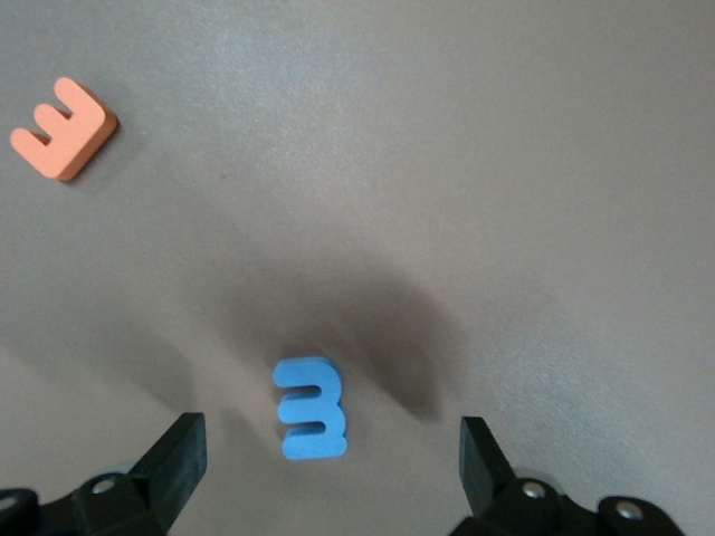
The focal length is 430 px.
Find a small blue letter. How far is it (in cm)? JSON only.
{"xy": [318, 440], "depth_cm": 16.0}
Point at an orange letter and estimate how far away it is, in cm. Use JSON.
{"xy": [78, 134], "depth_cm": 14.7}
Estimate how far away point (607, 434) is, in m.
0.169
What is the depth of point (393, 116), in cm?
15.4
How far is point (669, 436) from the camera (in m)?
0.169
